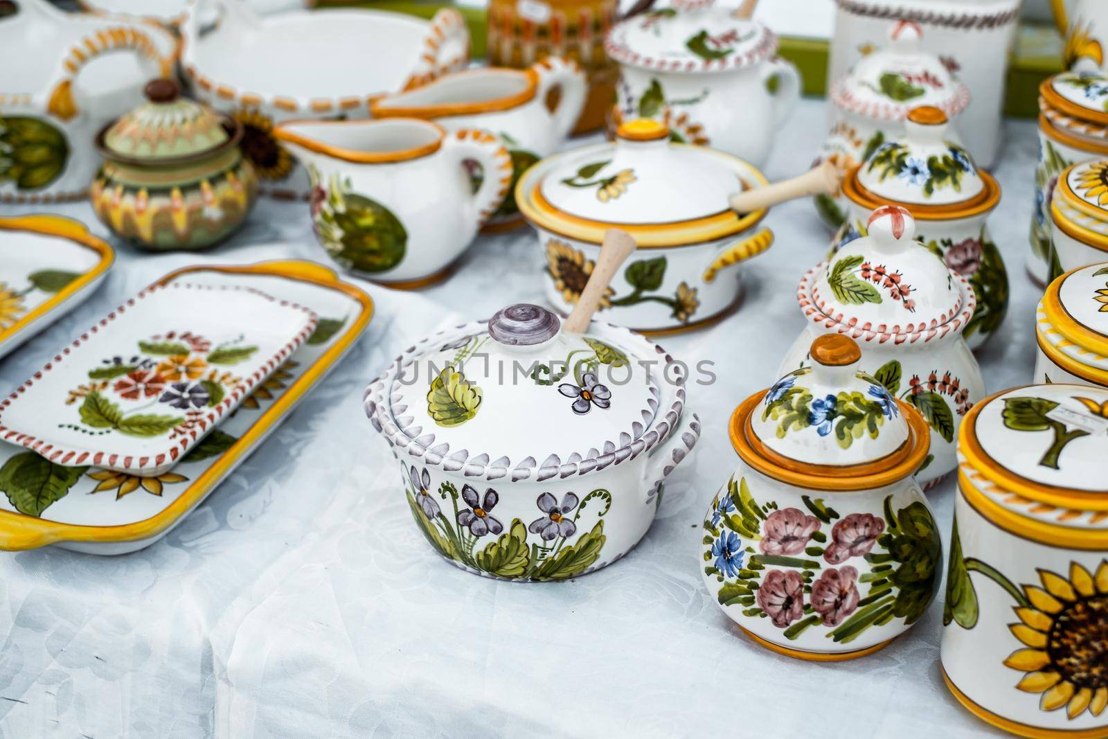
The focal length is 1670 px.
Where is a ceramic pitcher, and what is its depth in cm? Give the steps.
Position in the image: (396, 192)
Endpoints: (274, 134), (493, 210)
Size in the image = sqrt((493 - 274)**2 + (210 - 134)**2) = 232 px
Real size ~ 14.7 cm
Depth = focal length * real size / size in the image = 1670 * 14.7 / 232 = 105.8 cm
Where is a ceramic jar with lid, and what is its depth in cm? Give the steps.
Position in the image: (534, 440)
Endpoints: (374, 426), (694, 443)
Size in the image = sqrt((694 - 374)**2 + (443 - 426)**2) = 320 px
Real size ~ 15.4 cm
Depth = focal length * real size / size in the image = 1670 * 15.4 / 320 = 80.4 cm
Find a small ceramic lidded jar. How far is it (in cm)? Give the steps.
Position in the image: (825, 514)
Endpoints: (816, 659), (834, 334)
Size in the image = sqrt((834 - 816)**2 + (659 - 334)**2) = 325 px
Real size ~ 14.4 cm
Depth = focal length * real size / size in the image = 1670 * 14.4 / 325 = 74.0 cm
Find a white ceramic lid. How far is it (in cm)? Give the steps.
Position in the image: (830, 410)
Endpoints: (757, 406), (906, 419)
Size in the image = sqrt((906 - 757)**2 + (419 - 406)**2) = 150 px
Real size ~ 6.5 cm
Depth = focal length * real size / size in the image = 1670 * 6.5 / 150 = 72.4 cm
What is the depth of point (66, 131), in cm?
119.3
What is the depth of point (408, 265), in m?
1.07
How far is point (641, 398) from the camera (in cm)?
81.8
